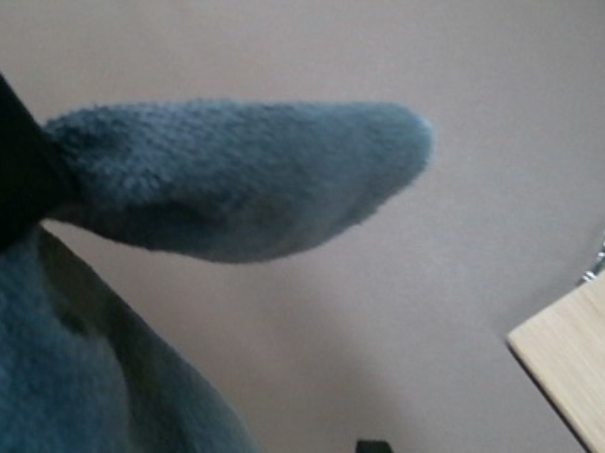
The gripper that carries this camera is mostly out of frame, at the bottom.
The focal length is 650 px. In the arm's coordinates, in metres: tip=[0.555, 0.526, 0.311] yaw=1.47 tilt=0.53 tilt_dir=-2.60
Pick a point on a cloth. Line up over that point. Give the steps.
Cloth: pixel (110, 450)
Spot straight below the gripper: (170, 452)
Error right in the image ≈ 0.006 m, ignoring height (the point only appears left of the landing spot because of the viewpoint)
Error up in the image ≈ 0.003 m
Image right, in the arm's axes = (cos(yaw), sin(yaw)) = (cos(1.47), sin(1.47)) = (0.101, 0.995)
Image up, in the arm's axes = (-sin(yaw), cos(yaw)) = (-0.995, 0.101)
Move = error right × image right + error up × image up = 0.006 × (0.101, 0.995) + 0.003 × (-0.995, 0.101) = (-0.002, 0.006) m
Goal = tip + move = (0.555, 0.526) + (-0.002, 0.006) = (0.553, 0.532) m
Length of the move = √((-0.002)² + 0.006²) = 0.006 m
Lined up before the move (within 0.02 m)? 0.006 < 0.02, so yes
